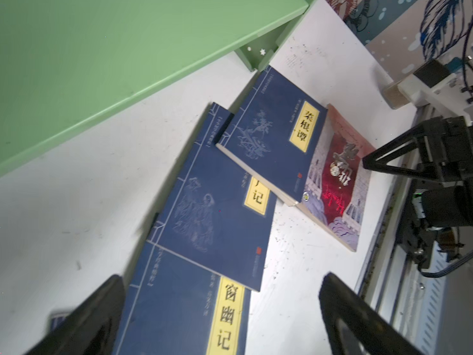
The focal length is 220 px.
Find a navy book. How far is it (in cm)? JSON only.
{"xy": [271, 136], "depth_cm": 30.5}
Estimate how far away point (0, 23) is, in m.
0.12
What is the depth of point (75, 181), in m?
0.22
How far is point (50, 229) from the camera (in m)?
0.20
